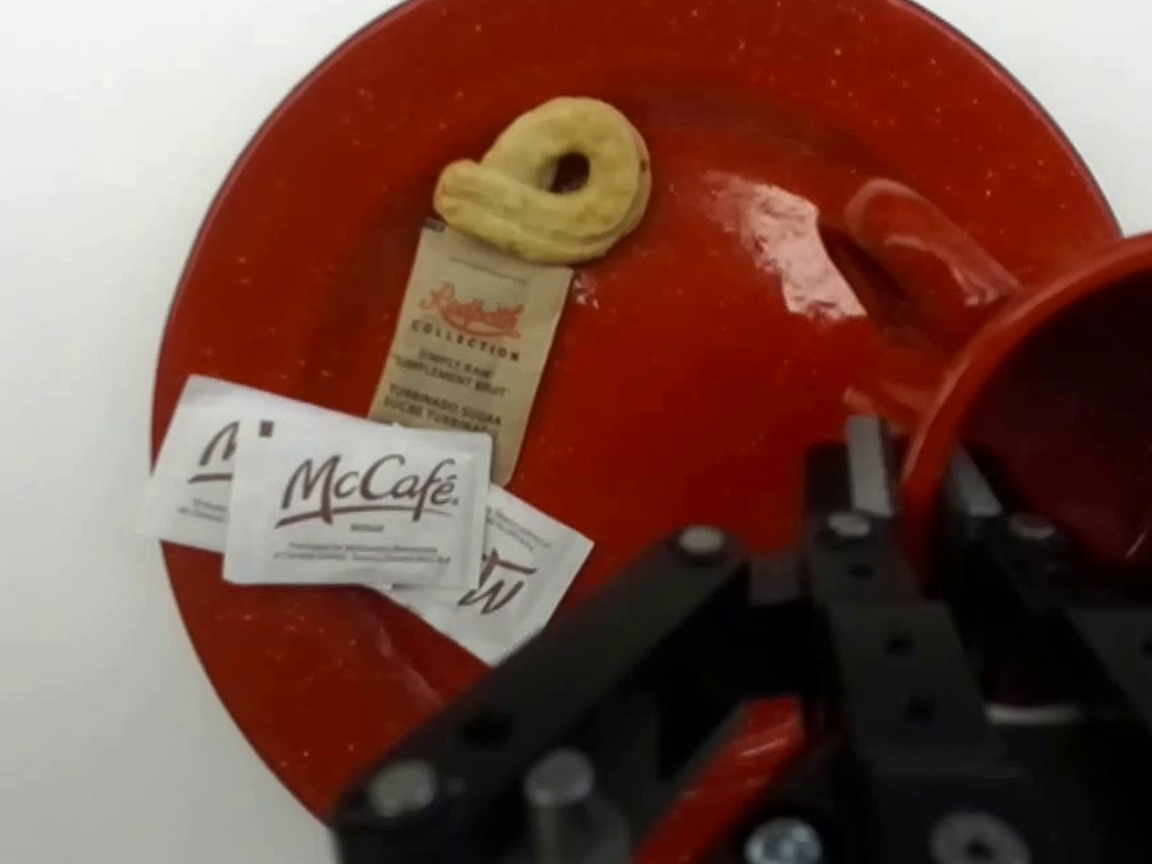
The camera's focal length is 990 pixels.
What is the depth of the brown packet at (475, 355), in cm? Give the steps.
Physical span ≈ 4.1 cm
Edges: (394, 330), (541, 375)
Span in the image = sqrt((541 - 394)^2 + (375 - 330)^2) = 154 px
Depth = focal length * physical span / span in the image = 990 * 4.1 / 154 = 26.4 cm
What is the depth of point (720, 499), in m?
0.27
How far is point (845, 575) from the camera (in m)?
0.12
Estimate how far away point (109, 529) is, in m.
0.27
